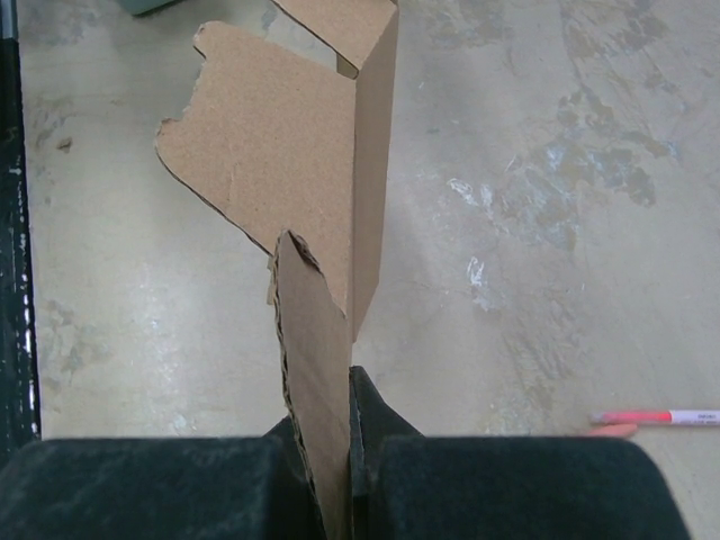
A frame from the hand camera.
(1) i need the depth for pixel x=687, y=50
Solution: Roughly 46.9 centimeters.
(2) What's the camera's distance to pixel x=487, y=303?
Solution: 38.5 centimeters, roughly.
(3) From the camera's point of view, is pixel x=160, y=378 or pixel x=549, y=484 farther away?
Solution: Pixel x=160, y=378.
